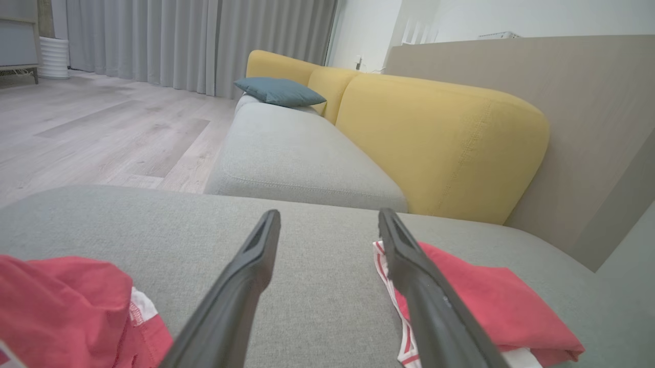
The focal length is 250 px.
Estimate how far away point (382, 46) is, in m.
1.843
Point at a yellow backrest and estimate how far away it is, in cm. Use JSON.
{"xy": [453, 137], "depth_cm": 67.2}
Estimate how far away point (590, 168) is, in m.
0.625
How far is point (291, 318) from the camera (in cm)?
23.8
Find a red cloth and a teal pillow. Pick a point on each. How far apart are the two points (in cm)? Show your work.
Red cloth: pixel (69, 328), depth ≈ 14.2 cm
Teal pillow: pixel (283, 92), depth ≈ 159.9 cm
Difference across the image ≈ 75.1 cm
Depth difference = 159.9 - 14.2 = 145.7 cm
Distance = √(difference across the image² + depth difference²) = √(75.1² + 145.7²) = 163.9 cm
